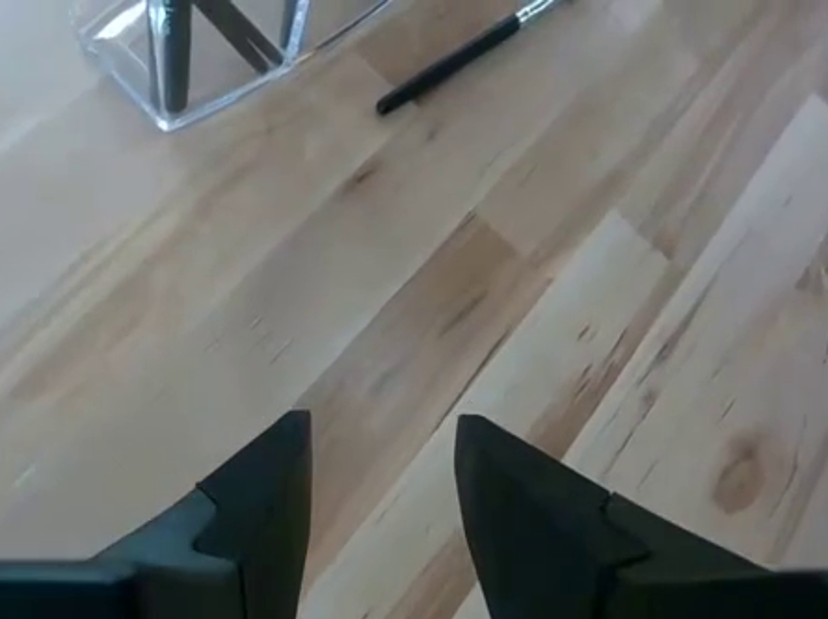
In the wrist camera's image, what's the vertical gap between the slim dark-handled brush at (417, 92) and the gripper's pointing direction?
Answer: 2.6 inches up
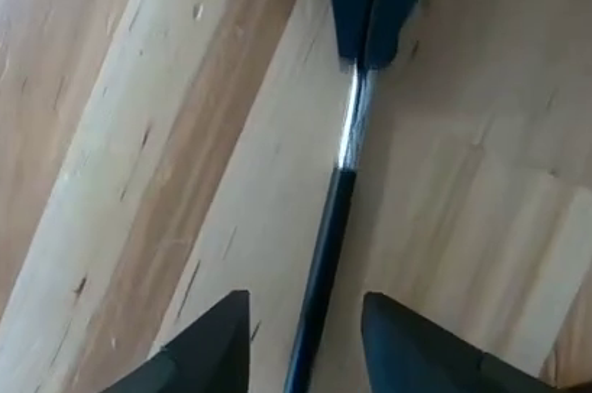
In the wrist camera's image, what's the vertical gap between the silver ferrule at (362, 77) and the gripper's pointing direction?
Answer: 2.1 inches up
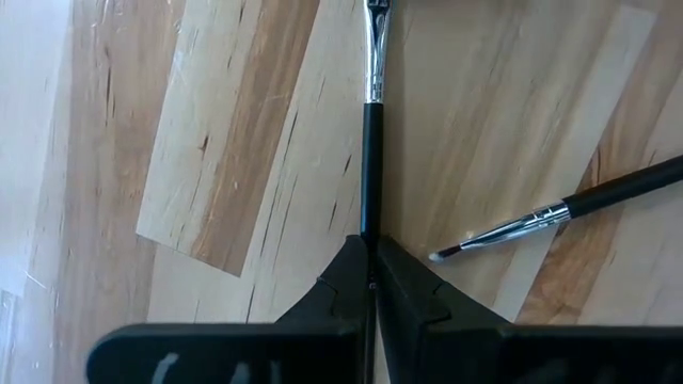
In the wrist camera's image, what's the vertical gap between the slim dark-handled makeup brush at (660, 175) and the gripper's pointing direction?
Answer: 1.2 inches up
